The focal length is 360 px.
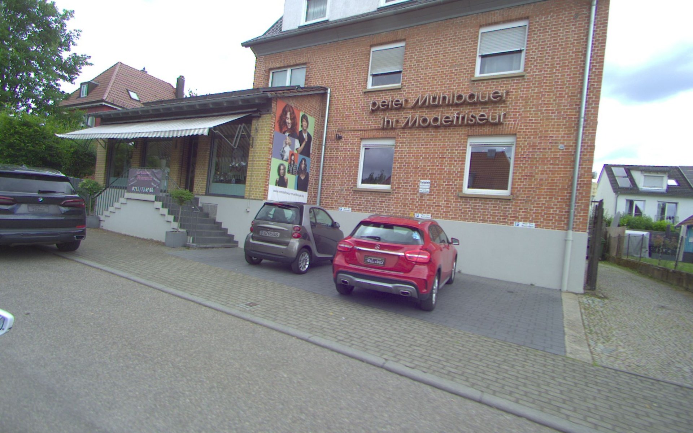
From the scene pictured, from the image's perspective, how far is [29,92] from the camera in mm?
21172

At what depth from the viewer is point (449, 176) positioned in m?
10.5

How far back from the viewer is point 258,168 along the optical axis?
11.0m

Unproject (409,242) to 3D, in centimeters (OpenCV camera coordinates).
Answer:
(99, 25, 578)

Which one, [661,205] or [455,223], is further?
[661,205]

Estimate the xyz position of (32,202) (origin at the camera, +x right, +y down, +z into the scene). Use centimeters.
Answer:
(-552, -40, 623)

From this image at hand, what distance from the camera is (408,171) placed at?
36.7 ft

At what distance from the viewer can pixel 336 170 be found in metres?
12.5

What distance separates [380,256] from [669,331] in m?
5.42

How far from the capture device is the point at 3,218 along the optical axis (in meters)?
6.36

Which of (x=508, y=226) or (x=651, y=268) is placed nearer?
(x=508, y=226)

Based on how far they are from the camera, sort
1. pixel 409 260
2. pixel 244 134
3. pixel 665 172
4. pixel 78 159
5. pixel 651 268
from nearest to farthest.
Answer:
pixel 409 260
pixel 244 134
pixel 651 268
pixel 78 159
pixel 665 172

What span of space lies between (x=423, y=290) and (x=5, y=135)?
17.5 metres

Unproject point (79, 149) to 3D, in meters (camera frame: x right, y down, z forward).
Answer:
(-13.00, -3.57, 17.24)

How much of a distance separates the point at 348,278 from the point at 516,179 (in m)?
6.24

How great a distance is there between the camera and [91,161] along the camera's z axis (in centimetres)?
1811

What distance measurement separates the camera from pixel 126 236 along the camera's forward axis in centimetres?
1132

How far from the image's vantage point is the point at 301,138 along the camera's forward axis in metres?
12.1

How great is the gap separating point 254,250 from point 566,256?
302 inches

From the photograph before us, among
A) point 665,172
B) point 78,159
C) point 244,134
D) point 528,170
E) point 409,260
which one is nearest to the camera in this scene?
point 409,260

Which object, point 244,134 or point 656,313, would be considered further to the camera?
point 244,134

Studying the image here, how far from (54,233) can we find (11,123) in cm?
1104

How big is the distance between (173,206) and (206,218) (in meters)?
1.06
